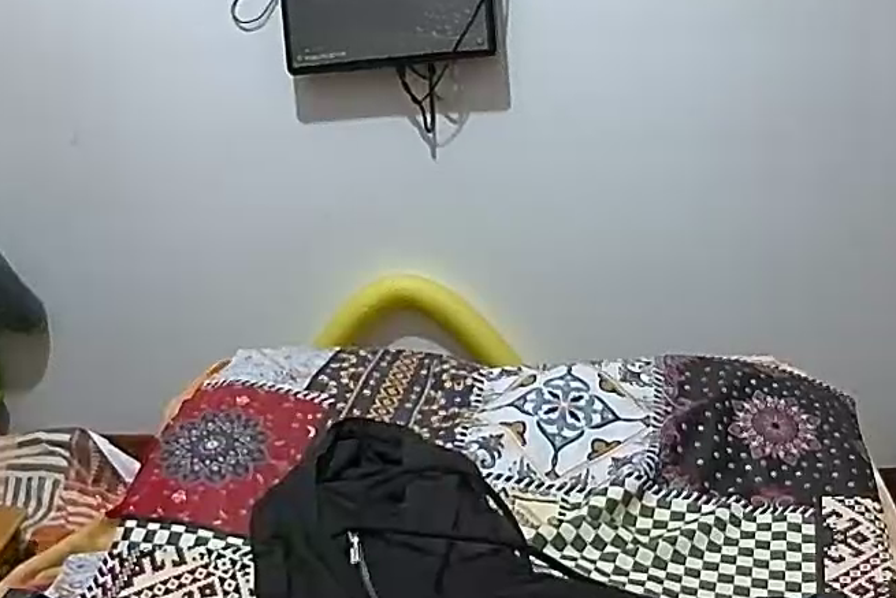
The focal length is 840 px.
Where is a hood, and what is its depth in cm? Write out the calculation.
Location: (379, 483)
Opposite edges: (253, 553), (482, 479)
Size in pixels = √((482 - 253)² + (553 - 479)²) = 241 px
Actual size ≈ 19.3 cm
Depth = focal length · actual size / size in pixels = 840 · 19.3 / 241 = 67.3 cm
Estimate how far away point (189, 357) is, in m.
1.749
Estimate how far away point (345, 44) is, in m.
1.418
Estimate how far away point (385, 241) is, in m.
1.600
